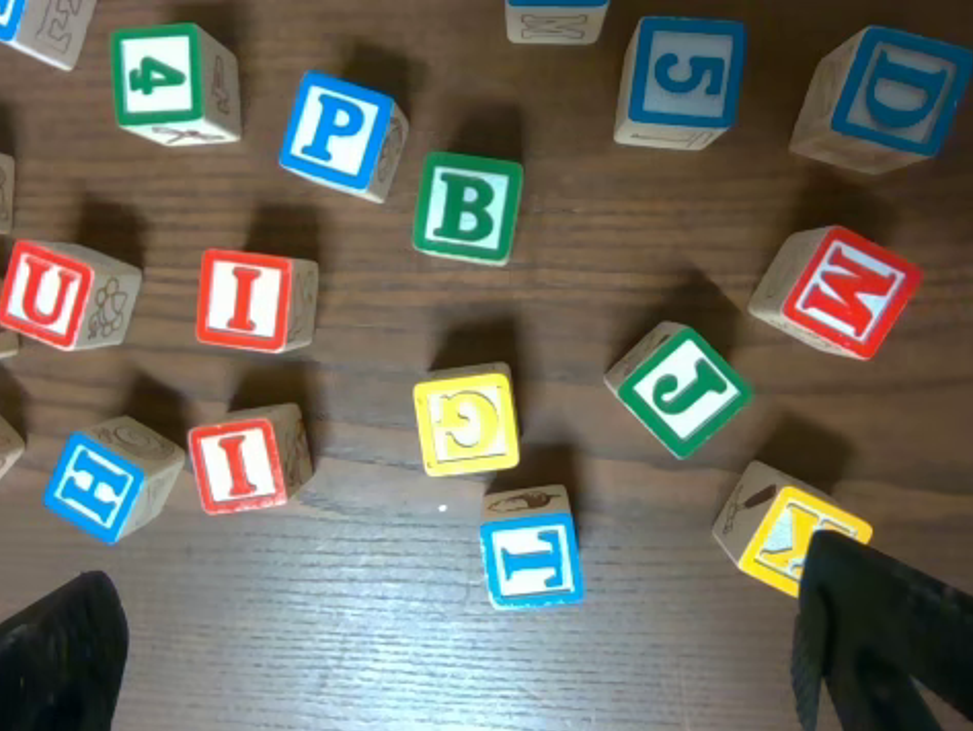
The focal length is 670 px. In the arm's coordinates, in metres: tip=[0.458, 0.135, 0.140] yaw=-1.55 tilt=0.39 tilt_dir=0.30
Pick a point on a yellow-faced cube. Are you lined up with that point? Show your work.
Yellow-faced cube: at (462, 397)
Going straight down, the gripper lands at: (484, 457)
Gap right in the picture ≈ -0.007 m
Gap up in the picture ≈ 0.019 m
Picture right, in the arm's axes = (cos(yaw), sin(yaw)) = (cos(-1.55), sin(-1.55)) = (0.021, -1.000)
Picture up, in the arm's axes = (-sin(yaw), cos(yaw)) = (1.000, 0.021)
Move = gap right × picture right + gap up × picture up = -0.007 × (0.021, -1.000) + 0.019 × (1.000, 0.021) = (0.019, 0.007) m
New position = tip + move = (0.458, 0.135) + (0.019, 0.007) = (0.477, 0.142) m
Length of the move = √(0.019² + 0.007²) = 0.02025 m
Lined up (within 0.02 m)? 0.02025 ≥ 0.02, so no
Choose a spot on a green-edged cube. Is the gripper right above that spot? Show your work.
Green-edged cube: at (469, 208)
Going straight down, the gripper lands at: (484, 457)
Gap right in the picture ≈ -0.004 m
Gap up in the picture ≈ 0.076 m
Picture right, in the arm's axes = (cos(yaw), sin(yaw)) = (cos(-1.55), sin(-1.55)) = (0.021, -1.000)
Picture up, in the arm's axes = (-sin(yaw), cos(yaw)) = (1.000, 0.021)
Move = gap right × picture right + gap up × picture up = -0.004 × (0.021, -1.000) + 0.076 × (1.000, 0.021) = (0.076, 0.006) m
New position = tip + move = (0.458, 0.135) + (0.076, 0.006) = (0.534, 0.141) m
Length of the move = √(0.076² + 0.006²) = 0.076 m
Lined up (within 0.02 m)? 0.076 ≥ 0.02, so no
